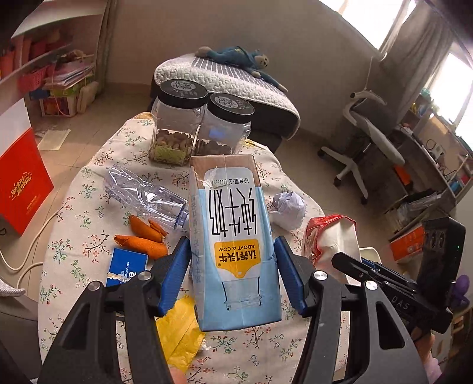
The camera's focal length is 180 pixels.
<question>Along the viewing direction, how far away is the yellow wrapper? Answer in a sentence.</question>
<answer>Its depth is about 6.6 in.</answer>
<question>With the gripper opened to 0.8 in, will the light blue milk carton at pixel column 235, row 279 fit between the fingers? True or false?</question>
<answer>false</answer>
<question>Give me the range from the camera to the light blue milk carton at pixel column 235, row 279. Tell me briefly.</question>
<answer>Roughly 3.8 in.</answer>
